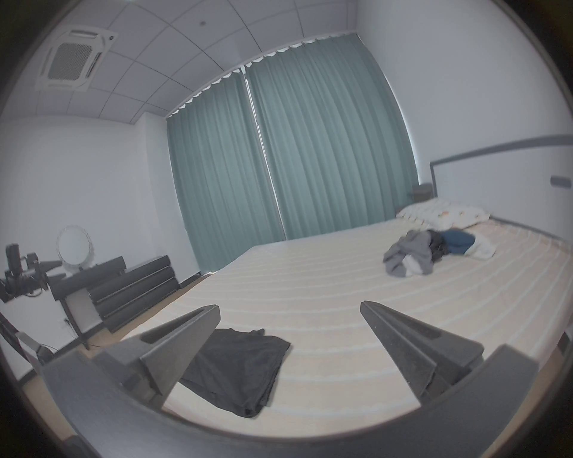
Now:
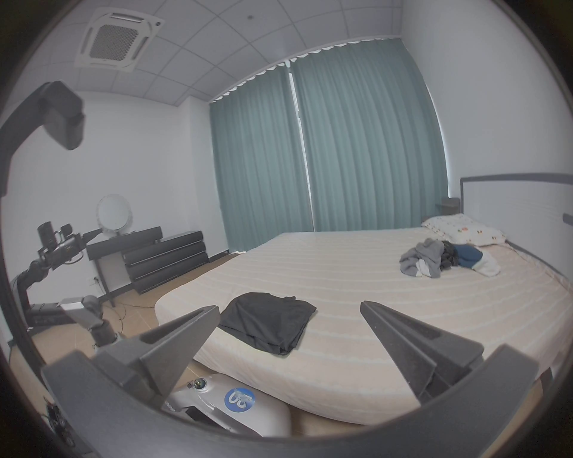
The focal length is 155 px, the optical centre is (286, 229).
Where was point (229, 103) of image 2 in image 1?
[185, 116]
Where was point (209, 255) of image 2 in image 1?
[180, 280]
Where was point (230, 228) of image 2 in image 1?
[198, 248]
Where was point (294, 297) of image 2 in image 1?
[262, 330]
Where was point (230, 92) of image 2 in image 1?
[186, 104]
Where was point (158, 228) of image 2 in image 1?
[121, 258]
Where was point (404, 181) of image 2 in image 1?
[372, 175]
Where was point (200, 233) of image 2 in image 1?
[166, 257]
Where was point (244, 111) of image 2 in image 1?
[201, 123]
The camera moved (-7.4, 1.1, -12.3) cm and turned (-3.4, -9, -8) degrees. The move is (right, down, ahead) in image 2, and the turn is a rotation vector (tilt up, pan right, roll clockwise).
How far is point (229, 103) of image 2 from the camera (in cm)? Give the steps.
Match in image 1: (185, 116)
Lens distortion: too large to triangulate
Depth ~ 208.1 cm
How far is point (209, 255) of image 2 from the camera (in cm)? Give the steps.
Match in image 1: (180, 280)
Lens distortion: too large to triangulate
Depth ~ 236.6 cm
